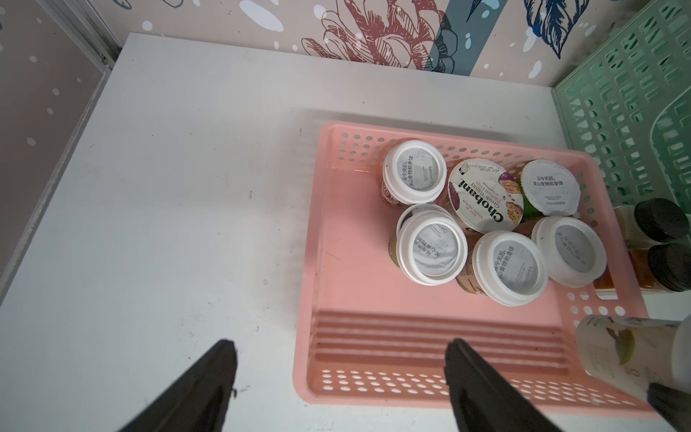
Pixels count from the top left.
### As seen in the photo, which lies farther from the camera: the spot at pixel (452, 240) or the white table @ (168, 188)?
I think the white table @ (168, 188).

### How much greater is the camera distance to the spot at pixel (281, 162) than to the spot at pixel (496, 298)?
That's about 4.4 inches.

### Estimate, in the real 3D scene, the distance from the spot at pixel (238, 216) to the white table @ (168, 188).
roughly 4.0 inches

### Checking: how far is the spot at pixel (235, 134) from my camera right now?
Around 14.0 inches.

